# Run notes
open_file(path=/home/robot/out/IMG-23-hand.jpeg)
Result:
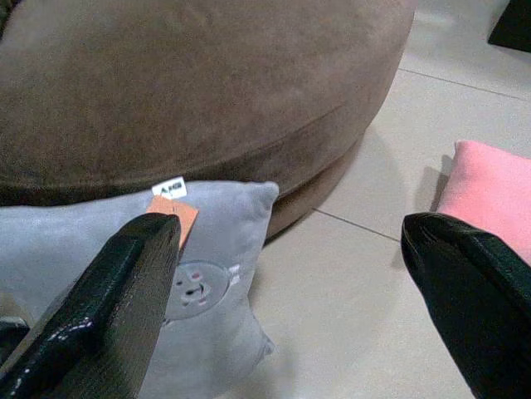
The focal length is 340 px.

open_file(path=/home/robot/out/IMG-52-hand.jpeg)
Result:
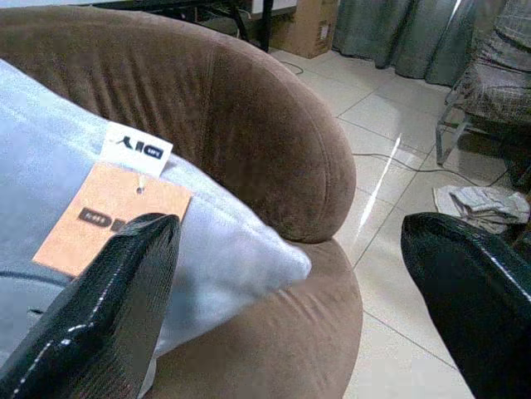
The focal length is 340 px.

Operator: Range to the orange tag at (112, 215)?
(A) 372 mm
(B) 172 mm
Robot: B
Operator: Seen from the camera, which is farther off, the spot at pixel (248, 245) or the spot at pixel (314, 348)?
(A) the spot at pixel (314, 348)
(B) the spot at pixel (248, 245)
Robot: A
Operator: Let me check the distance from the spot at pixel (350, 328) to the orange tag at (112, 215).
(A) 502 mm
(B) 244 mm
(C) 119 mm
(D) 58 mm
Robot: A
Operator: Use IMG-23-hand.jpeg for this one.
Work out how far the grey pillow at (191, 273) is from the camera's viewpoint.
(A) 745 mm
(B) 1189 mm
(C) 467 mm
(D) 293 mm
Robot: D
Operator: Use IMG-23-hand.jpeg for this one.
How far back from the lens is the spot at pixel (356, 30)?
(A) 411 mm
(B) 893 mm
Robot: A
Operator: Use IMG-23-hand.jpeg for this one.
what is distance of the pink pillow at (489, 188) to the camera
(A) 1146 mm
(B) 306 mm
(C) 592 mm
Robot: C
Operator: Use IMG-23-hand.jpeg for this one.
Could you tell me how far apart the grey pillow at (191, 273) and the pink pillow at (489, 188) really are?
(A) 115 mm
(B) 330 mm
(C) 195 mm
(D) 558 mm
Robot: D
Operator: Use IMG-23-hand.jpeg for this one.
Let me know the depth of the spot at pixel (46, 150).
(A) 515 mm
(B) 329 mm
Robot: B
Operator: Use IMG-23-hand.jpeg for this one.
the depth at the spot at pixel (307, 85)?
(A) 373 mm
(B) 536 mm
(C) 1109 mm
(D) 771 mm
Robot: A
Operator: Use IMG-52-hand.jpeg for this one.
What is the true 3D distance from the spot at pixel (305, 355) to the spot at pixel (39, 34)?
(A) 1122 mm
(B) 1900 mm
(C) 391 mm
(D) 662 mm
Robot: D
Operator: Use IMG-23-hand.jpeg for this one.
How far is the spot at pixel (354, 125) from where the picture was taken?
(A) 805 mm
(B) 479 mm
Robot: B
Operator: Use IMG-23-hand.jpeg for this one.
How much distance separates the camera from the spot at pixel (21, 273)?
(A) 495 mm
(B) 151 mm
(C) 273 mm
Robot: C
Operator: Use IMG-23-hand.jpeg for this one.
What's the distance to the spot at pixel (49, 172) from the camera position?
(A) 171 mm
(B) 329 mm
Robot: B
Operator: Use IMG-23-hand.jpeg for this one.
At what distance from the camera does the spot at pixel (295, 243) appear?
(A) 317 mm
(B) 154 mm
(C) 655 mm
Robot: C
